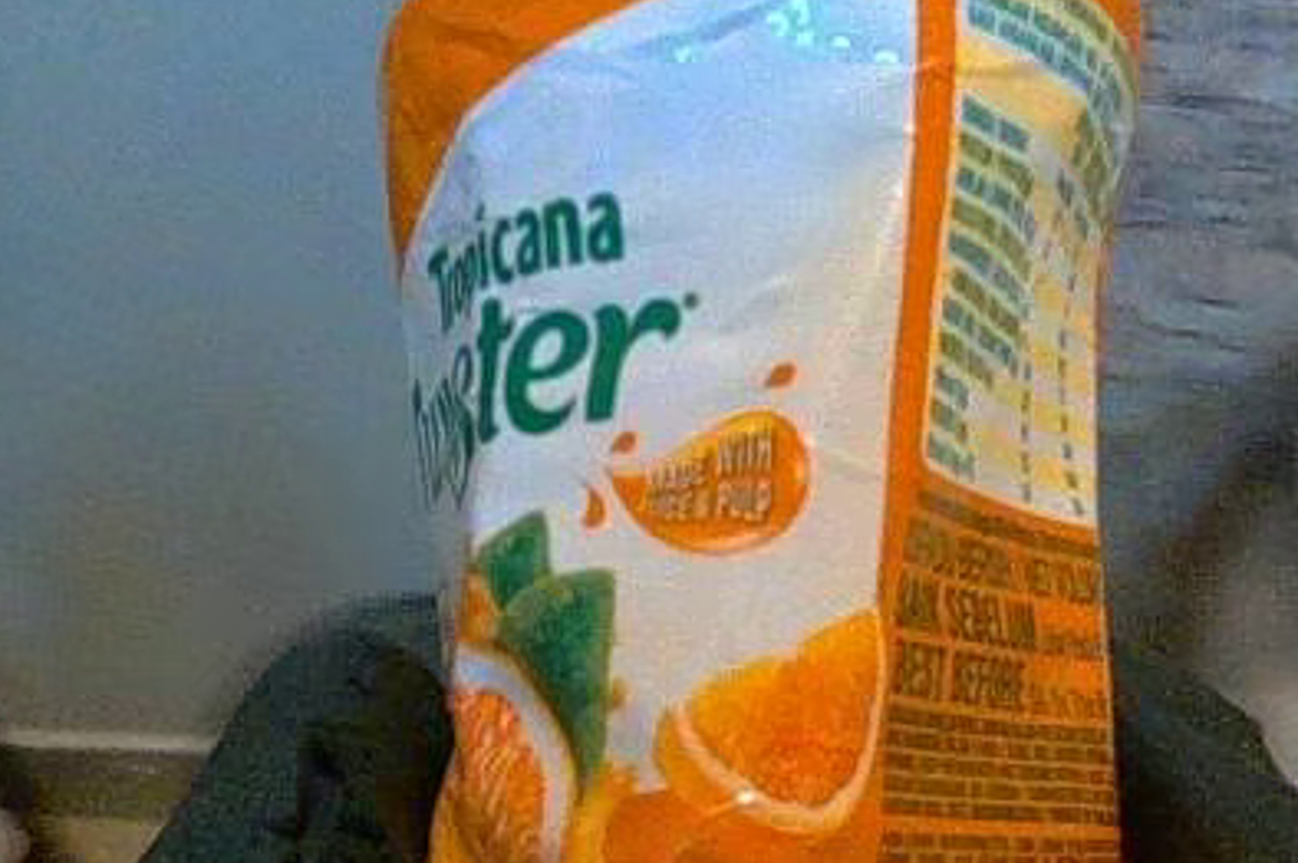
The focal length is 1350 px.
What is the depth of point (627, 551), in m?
0.07
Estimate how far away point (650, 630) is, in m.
0.07
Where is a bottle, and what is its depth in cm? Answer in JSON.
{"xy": [762, 77], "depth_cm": 7.0}
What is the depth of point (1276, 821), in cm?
7.0
